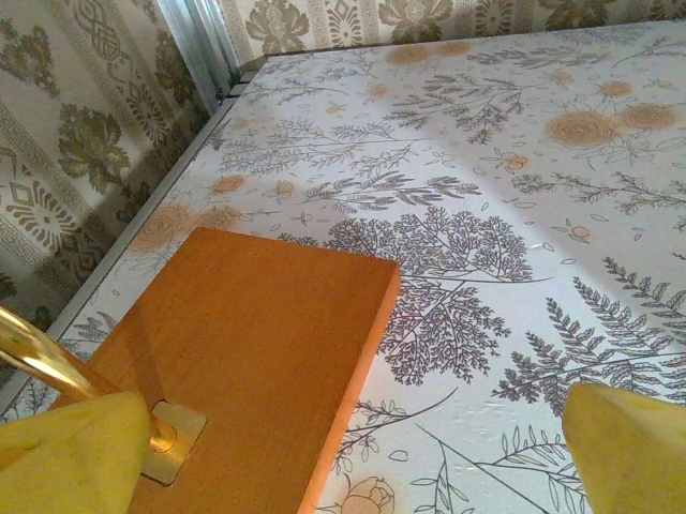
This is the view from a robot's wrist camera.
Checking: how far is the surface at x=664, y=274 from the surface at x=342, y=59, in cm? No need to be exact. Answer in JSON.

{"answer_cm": 33}

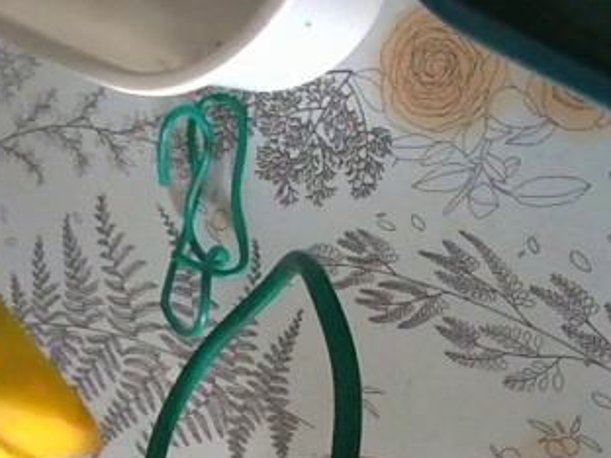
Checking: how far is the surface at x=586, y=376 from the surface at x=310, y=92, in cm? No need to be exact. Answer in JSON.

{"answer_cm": 12}

